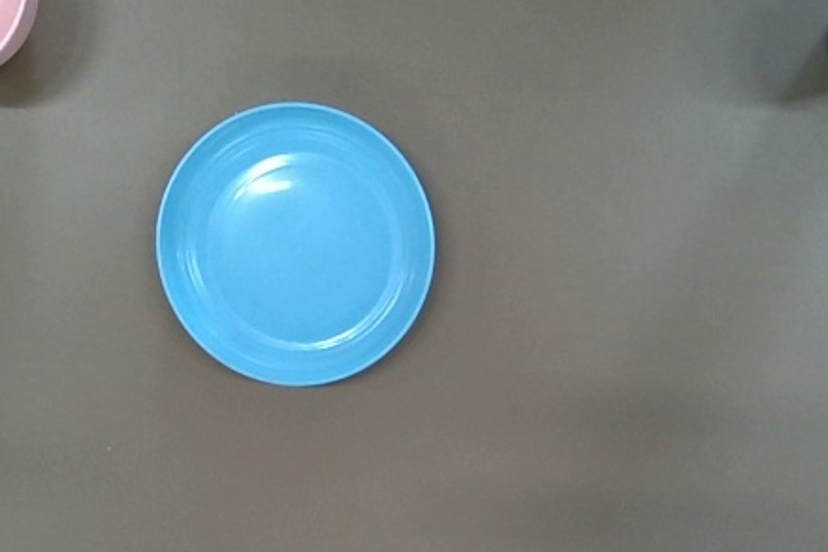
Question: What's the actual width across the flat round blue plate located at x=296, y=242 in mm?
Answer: 201 millimetres

